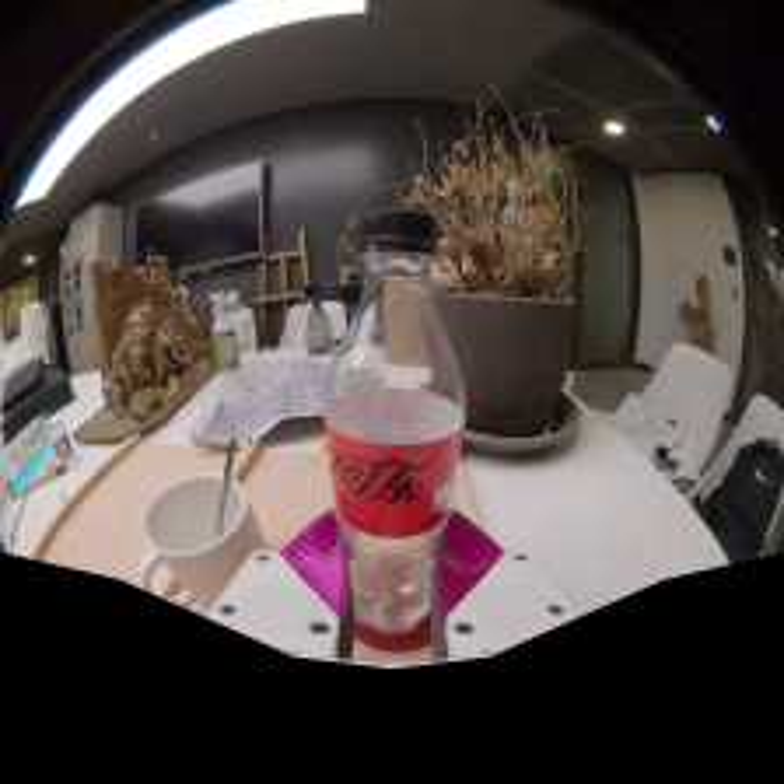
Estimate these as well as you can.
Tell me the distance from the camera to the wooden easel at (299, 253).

84.0 in

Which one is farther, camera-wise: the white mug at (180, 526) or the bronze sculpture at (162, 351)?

The bronze sculpture

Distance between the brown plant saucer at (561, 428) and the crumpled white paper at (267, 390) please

21.7 in

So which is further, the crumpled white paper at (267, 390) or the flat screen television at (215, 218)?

The flat screen television

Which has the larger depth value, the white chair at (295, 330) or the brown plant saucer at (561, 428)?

The white chair

